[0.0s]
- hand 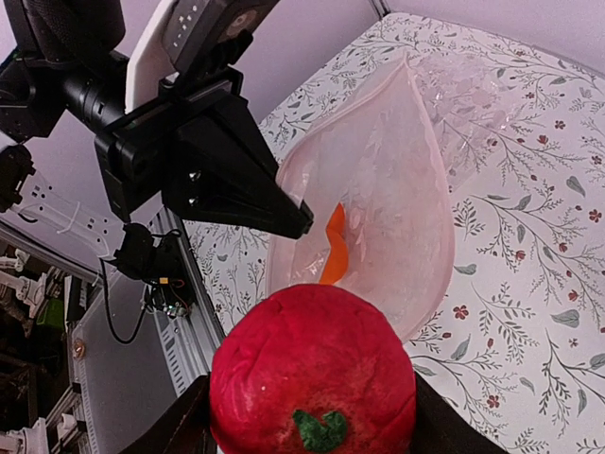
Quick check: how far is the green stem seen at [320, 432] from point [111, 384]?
73.2 cm

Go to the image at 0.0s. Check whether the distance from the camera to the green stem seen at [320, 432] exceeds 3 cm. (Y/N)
Y

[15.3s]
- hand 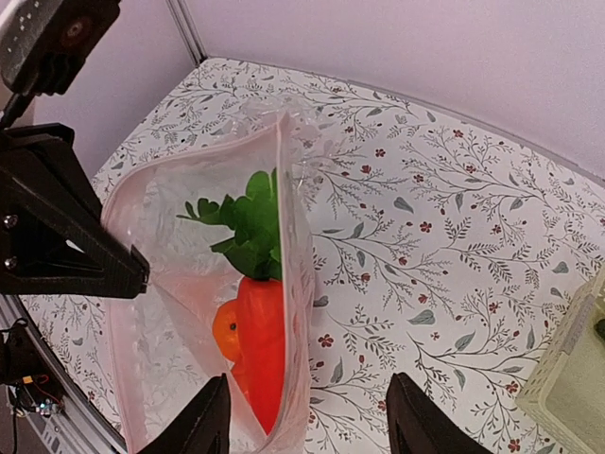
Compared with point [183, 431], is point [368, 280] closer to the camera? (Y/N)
N

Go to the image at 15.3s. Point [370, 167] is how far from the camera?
47.6 cm

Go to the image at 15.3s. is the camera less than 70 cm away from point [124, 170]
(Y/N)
Y

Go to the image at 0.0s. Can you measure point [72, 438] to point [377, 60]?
113.8 cm

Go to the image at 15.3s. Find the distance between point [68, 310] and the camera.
43.4 cm

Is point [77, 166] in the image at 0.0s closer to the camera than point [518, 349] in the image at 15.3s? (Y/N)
N

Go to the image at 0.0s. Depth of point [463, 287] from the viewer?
32.4 cm

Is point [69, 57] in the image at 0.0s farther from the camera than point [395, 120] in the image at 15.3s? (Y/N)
N

